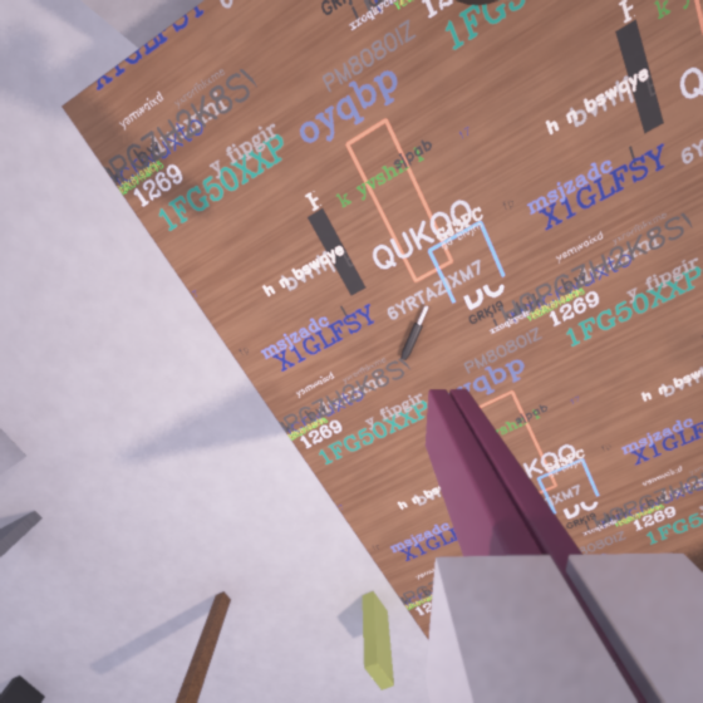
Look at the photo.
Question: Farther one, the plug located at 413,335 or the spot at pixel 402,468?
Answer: the spot at pixel 402,468

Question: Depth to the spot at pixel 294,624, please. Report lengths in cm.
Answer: ~172.9 cm

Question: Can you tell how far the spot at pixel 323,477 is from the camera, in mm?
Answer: ~404 mm

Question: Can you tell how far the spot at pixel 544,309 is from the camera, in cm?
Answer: ~34.7 cm

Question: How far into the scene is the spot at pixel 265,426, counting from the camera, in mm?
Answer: ~1417 mm

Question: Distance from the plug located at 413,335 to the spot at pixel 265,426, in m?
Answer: ~1.171 m

